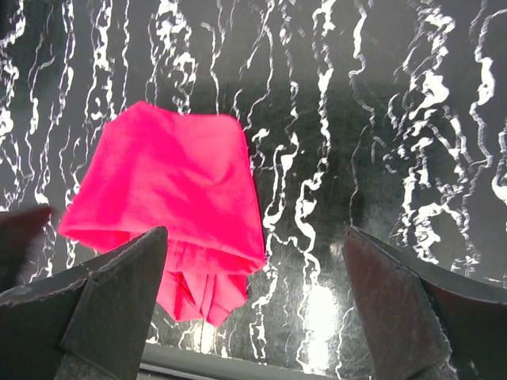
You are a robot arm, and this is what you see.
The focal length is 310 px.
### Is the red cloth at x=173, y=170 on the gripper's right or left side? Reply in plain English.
To grasp the red cloth at x=173, y=170, the jaws have to slide left.

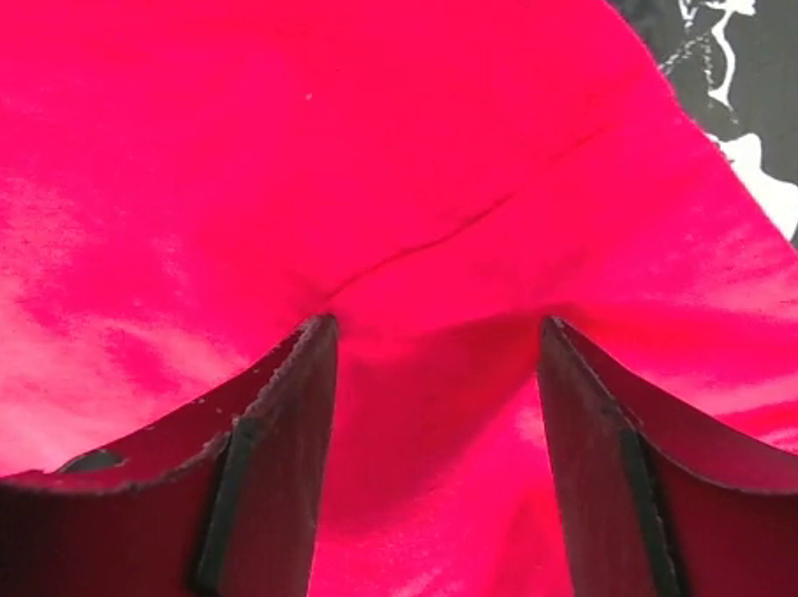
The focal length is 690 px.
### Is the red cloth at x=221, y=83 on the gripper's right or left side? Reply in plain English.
To grasp the red cloth at x=221, y=83, the jaws have to slide left.

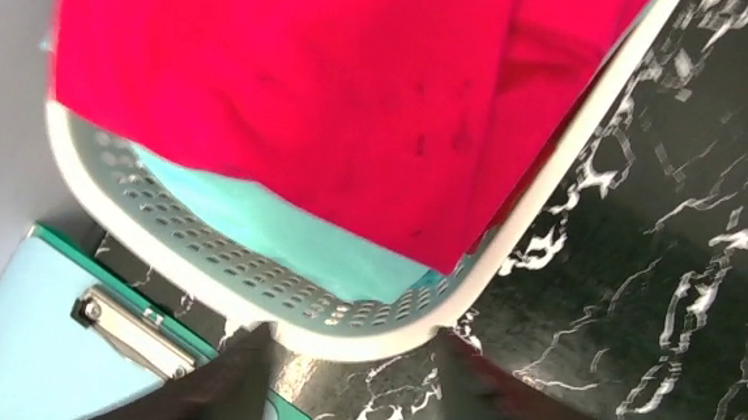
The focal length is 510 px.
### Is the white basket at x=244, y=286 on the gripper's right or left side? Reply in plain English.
To grasp the white basket at x=244, y=286, the jaws have to slide left.

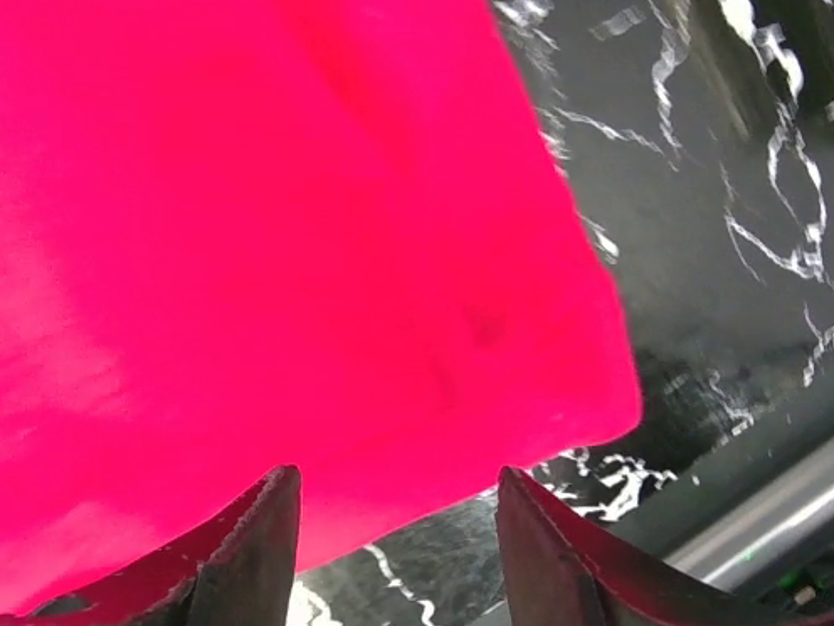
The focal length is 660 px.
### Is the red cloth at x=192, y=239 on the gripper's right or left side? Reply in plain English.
To grasp the red cloth at x=192, y=239, the jaws have to slide left.

